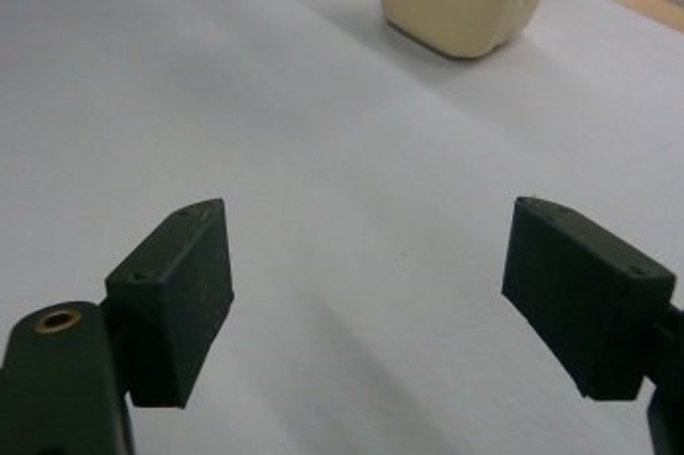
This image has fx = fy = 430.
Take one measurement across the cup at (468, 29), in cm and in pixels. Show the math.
Physical size ≈ 8.0 cm
Opposite edges: (397, 29), (523, 29)
Apparent size = 523 - 397 = 126 px
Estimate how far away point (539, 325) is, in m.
0.093
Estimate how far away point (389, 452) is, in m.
0.134
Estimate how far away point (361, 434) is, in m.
0.136
